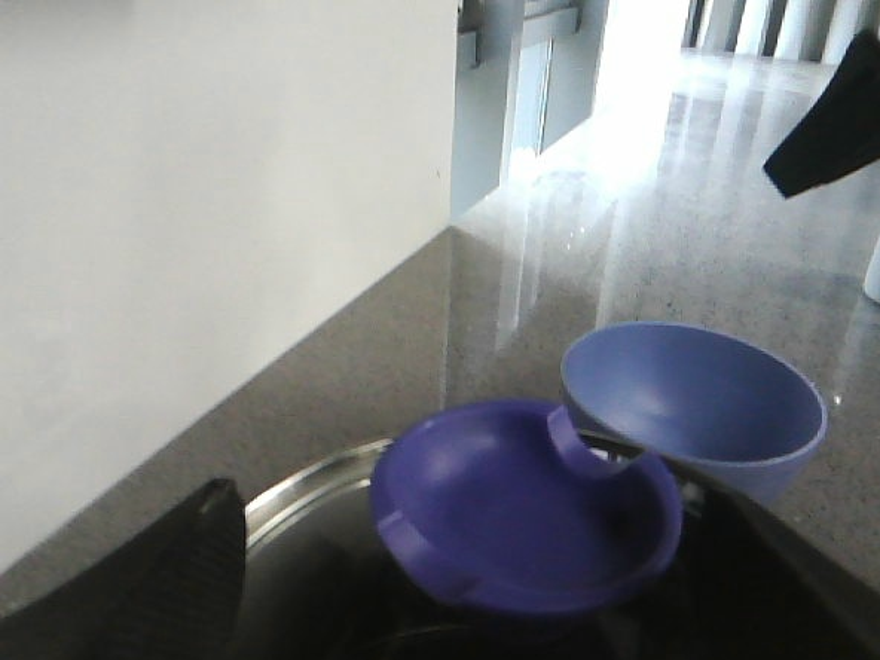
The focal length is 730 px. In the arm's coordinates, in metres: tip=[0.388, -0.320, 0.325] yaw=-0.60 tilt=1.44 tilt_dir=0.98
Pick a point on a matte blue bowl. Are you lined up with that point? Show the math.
Matte blue bowl: pixel (500, 513)
Spot straight below the gripper: (471, 619)
Gap right in the image ≈ 0.005 m
Gap up in the image ≈ 0.028 m
Image right, in the arm's axes = (cos(yaw), sin(yaw)) = (cos(-0.60), sin(-0.60)) = (0.825, -0.565)
Image up, in the arm's axes = (-sin(yaw), cos(yaw)) = (0.565, 0.825)
Move = gap right × image right + gap up × image up = 0.005 × (0.825, -0.565) + 0.028 × (0.565, 0.825) = (0.020, 0.020) m
New position = tip + move = (0.388, -0.320) + (0.020, 0.020) = (0.408, -0.300) m
Length of the move = √(0.020² + 0.020²) = 0.028 m
Lined up (within 0.02 m)? 0.028 ≥ 0.02, so no
